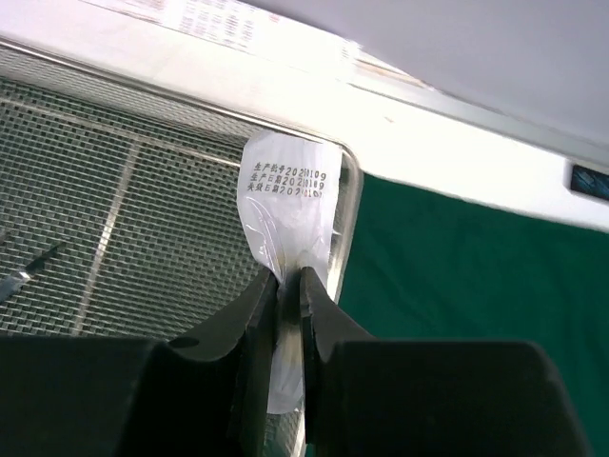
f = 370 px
1. Which one's further back, the point at x=185, y=17 or the white packet seen at x=284, y=191?
The point at x=185, y=17.
2. farther from camera: the point at x=193, y=223 or the point at x=229, y=342?
The point at x=193, y=223.
3. Which is closer to where the photo was taken from, the point at x=39, y=45 or the point at x=384, y=71?
The point at x=39, y=45.
